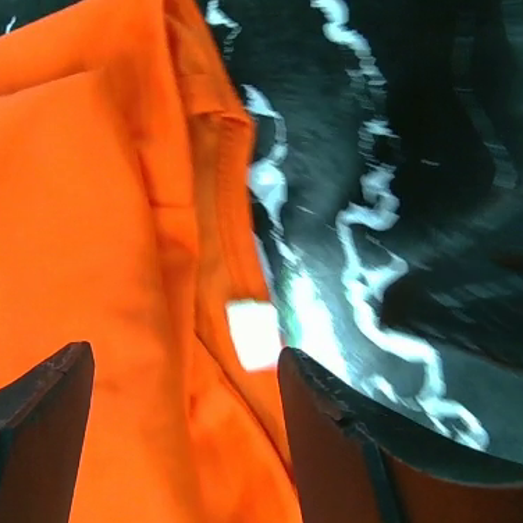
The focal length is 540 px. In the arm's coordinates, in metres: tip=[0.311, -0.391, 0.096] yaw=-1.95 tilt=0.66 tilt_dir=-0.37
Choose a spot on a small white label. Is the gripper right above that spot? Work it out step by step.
Small white label: at (253, 334)
Spot straight below the gripper: (189, 311)
Gap right in the picture: about 0.025 m
Gap up in the picture: about -0.009 m
Picture right, in the arm's axes = (cos(yaw), sin(yaw)) = (cos(-1.95), sin(-1.95)) = (-0.370, -0.929)
Picture up, in the arm's axes = (-sin(yaw), cos(yaw)) = (0.929, -0.370)
Move = gap right * picture right + gap up * picture up = 0.025 * (-0.370, -0.929) + (-0.009) * (0.929, -0.370) = (-0.018, -0.020) m
Goal = tip + move = (0.311, -0.391) + (-0.018, -0.020) = (0.293, -0.411) m
Length of the move = sqrt((-0.018)^2 + (-0.020)^2) = 0.027 m
Lined up (within 0.02 m)? 0.027 >= 0.02, so no
